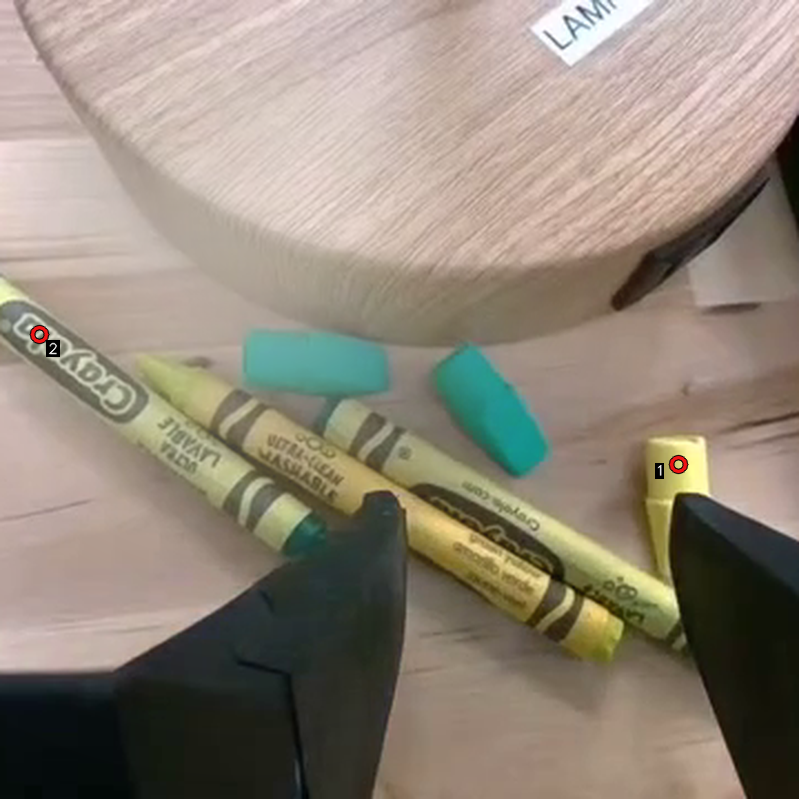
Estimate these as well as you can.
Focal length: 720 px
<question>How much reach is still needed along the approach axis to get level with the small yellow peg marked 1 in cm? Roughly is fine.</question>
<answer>roughly 2 centimetres</answer>
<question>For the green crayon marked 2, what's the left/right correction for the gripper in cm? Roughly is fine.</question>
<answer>left 9 centimetres</answer>
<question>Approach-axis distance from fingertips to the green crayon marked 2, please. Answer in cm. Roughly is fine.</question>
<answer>roughly 2 centimetres</answer>
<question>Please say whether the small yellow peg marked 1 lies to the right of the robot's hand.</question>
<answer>yes</answer>
